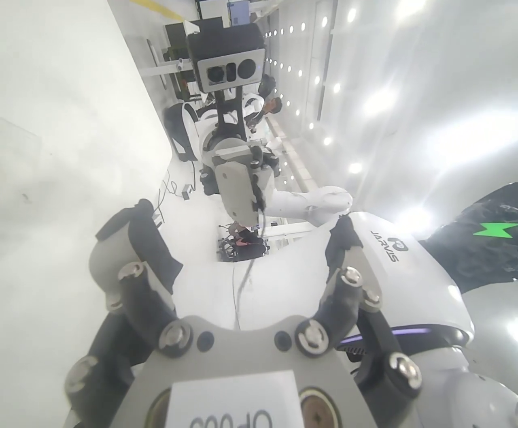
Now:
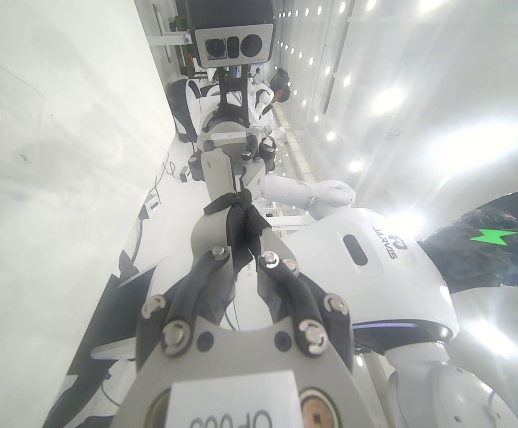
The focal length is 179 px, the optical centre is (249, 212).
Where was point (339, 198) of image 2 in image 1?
[336, 204]
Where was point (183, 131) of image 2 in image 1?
[183, 151]
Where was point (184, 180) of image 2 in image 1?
[186, 197]
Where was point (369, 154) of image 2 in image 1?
[367, 155]
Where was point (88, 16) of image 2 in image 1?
[84, 60]
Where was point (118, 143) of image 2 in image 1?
[116, 171]
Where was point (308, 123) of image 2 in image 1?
[304, 131]
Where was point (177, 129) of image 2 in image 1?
[176, 150]
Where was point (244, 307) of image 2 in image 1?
[248, 323]
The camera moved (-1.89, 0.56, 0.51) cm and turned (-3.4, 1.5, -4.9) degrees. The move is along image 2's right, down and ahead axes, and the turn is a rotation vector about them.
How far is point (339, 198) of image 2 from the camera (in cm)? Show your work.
Same point in image 1: (336, 204)
Lens distortion: small
With the camera's turn undone = (336, 204) rotated by (3.4, -1.5, 4.9) degrees = (331, 201)
Shift in x = 331 - 339 = -8 px, too small to triangulate
Depth by eye ≈ 53.5 cm
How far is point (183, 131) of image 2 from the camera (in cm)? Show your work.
Same point in image 1: (183, 151)
Lens distortion: small
With the camera's turn undone = (183, 151) rotated by (3.4, -1.5, 4.9) degrees = (182, 132)
Shift in x = 182 - 183 = -1 px, too small to triangulate
Depth by eye ≈ 234.1 cm
